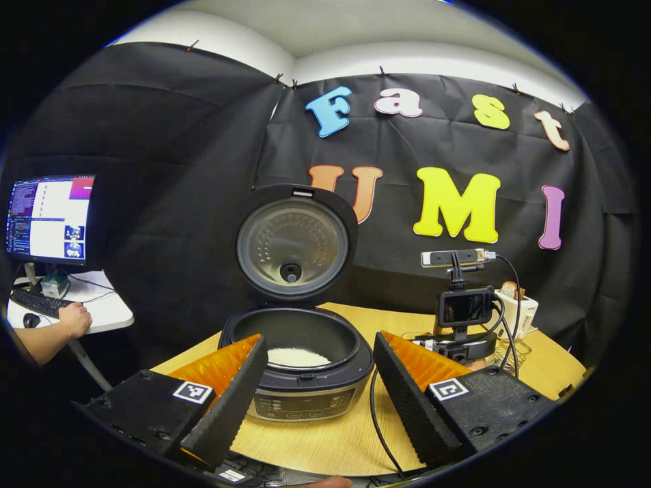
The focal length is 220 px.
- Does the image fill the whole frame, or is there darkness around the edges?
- The fisheye lens leaves the corners of the frame black around a rounded view.
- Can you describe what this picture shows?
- A fisheye view shows two gripper fingers in front of an open rice cooker on a wooden table, with a black curtain bearing colorful letters behind it and a person's arm by a computer on the left.
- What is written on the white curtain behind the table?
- The curtain is black, not white, and the letters on it spell "Fast UMI".
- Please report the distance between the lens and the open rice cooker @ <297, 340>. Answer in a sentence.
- The depth of the open rice cooker @ <297, 340> is 14.5 inches.
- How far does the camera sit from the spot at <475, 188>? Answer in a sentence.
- From where the picture was taken, the spot at <475, 188> is about 24.4 inches away.
